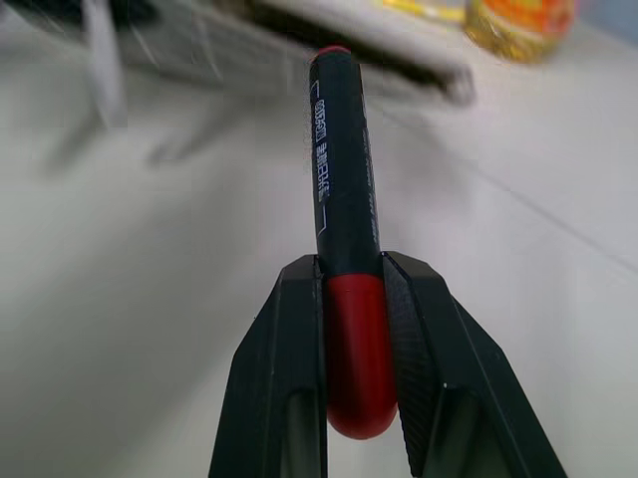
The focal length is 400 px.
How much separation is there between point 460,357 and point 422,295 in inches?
0.54

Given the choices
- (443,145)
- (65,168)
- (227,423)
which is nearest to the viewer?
(227,423)

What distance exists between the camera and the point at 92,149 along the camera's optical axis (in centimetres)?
21.5

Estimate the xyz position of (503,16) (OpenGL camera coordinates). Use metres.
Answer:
(0.183, 0.216, -0.376)

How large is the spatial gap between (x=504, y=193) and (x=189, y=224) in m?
0.21

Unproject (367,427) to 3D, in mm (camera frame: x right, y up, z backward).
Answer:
(10, -36, -76)

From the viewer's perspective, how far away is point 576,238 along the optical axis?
0.27 meters

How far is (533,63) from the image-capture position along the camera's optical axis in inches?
16.22

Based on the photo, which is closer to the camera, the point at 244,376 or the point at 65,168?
the point at 244,376

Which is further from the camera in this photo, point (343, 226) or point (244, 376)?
point (343, 226)

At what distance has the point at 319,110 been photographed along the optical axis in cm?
11.8

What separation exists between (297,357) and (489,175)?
10.58 inches

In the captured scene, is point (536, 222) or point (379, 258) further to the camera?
point (536, 222)

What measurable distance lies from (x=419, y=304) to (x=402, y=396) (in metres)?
0.02

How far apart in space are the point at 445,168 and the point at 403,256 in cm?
20.6

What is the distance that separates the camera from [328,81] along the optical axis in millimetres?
122

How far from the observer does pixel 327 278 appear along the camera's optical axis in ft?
0.30

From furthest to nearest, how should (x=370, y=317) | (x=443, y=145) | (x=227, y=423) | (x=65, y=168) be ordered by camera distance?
1. (x=443, y=145)
2. (x=65, y=168)
3. (x=370, y=317)
4. (x=227, y=423)

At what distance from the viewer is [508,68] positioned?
394mm

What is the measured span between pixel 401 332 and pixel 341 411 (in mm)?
20

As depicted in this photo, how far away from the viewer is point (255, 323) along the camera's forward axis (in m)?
0.07

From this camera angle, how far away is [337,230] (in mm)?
96

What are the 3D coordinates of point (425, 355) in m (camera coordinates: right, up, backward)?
(0.018, -0.019, -0.063)
